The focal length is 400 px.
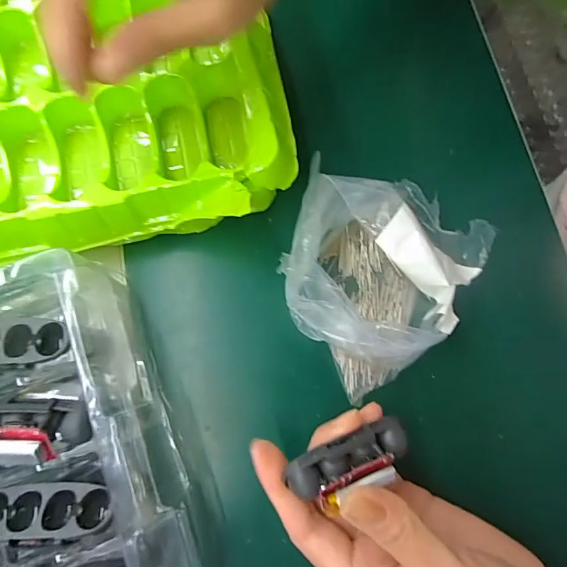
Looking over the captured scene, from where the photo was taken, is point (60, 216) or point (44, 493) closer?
point (44, 493)

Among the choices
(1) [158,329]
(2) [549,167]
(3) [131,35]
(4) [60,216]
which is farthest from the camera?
(2) [549,167]

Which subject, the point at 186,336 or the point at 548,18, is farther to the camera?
the point at 548,18

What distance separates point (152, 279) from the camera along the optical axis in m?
0.27

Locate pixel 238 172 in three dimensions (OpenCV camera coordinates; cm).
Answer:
(-2.6, -6.4, 23.4)

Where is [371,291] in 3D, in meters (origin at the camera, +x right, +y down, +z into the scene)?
(0.059, 0.005, 0.269)

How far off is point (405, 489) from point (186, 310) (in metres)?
0.17

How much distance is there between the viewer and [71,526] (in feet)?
0.60

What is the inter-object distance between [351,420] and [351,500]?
0.126ft

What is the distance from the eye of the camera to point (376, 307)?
0.27m

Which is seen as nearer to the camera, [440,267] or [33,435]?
[33,435]

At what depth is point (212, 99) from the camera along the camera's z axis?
0.28 meters

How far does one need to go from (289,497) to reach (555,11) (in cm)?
117.5

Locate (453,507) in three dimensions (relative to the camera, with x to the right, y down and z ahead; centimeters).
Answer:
(9.3, 12.3, 22.1)

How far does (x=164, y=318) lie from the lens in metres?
0.26

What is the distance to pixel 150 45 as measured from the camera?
184 millimetres

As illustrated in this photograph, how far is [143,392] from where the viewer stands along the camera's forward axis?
218 mm

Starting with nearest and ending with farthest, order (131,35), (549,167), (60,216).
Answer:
(131,35)
(60,216)
(549,167)

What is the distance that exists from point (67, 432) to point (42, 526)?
1.55 inches

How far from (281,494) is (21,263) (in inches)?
6.75

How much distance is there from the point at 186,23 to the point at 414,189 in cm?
16.5

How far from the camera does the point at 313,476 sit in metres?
0.18

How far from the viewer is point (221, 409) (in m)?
0.25
